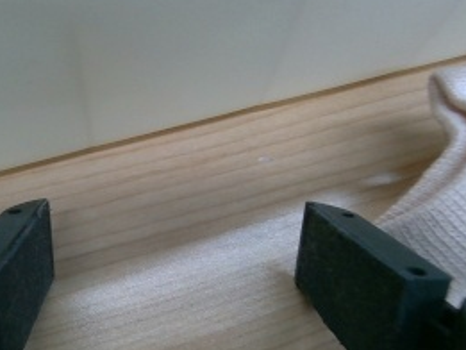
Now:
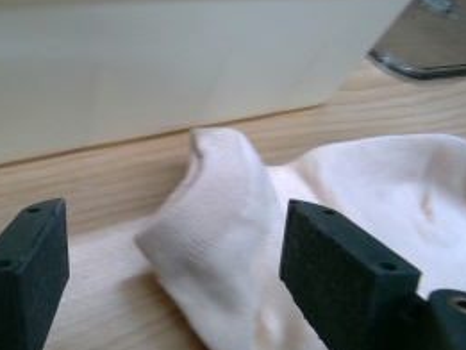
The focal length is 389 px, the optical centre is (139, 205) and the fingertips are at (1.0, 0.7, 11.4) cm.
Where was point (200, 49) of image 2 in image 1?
out of view
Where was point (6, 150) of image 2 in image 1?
[166, 115]
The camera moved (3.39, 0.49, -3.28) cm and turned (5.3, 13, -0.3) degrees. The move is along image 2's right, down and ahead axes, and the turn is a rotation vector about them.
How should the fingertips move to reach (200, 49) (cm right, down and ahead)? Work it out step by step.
In image 1: out of view, so can't triangulate
Depth by eye: about 14.8 cm
Right of the camera = (x - centre x) * depth / focal length = (200 - 139) * 14.8 / 389 = 2.3 cm
Down from the camera = (y - centre y) * depth / focal length = (49 - 205) * 14.8 / 389 = -5.9 cm
From the fingertips = (right, down, depth) - fingertips = (2.3, -5.9, 14.8) - (1.0, 0.7, 11.4) = (1.3, -6.6, 3.4) cm
Between the fingers? no
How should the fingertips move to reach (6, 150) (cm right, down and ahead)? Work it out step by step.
In image 1: (166, 115)
Lens distortion: small
Without the rotation = (166, 115) rotated by (-5.3, -13, 0.3) degrees = (78, 152)
Parallax in x = 78 - 6 = 72 px
Pixels from centre = 78 - 139 = -61 px
Depth = (focal length * move right - pixels from centre * move ahead) / parallax = (389 * 3.39 - (-61) * (-3.28)) / 72 = (1318.71 - 200.08) / 72 = 1118.63 / 72 = 15.5 cm
Right of the camera = (x - centre x) * depth / focal length = (6 - 139) * 15.5 / 389 = -5.3 cm
Down from the camera = (y - centre y) * depth / focal length = (150 - 205) * 15.5 / 389 = -2.2 cm
From the fingertips = (right, down, depth) - fingertips = (-5.3, -2.2, 15.5) - (1.0, 0.7, 11.4) = (-6.3, -2.9, 4.1) cm
Between the fingers? no
